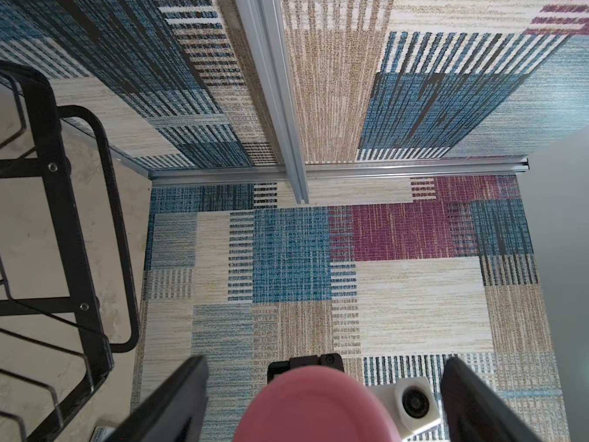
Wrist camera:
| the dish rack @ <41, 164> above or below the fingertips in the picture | above |
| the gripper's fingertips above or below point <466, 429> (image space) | above |
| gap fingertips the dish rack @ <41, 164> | 0.22 m |
